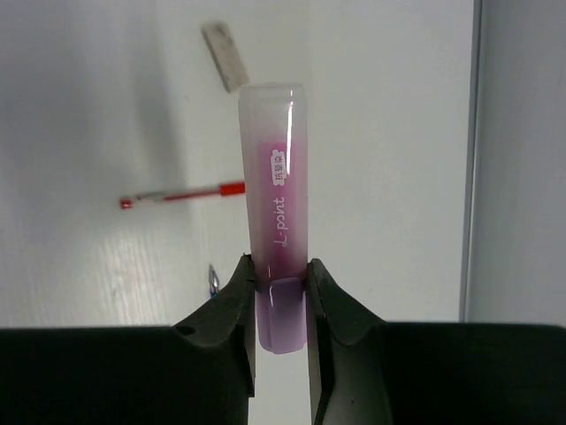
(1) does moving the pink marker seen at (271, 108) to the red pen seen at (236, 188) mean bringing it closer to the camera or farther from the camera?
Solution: farther
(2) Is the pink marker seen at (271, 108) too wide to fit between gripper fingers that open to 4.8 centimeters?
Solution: No.
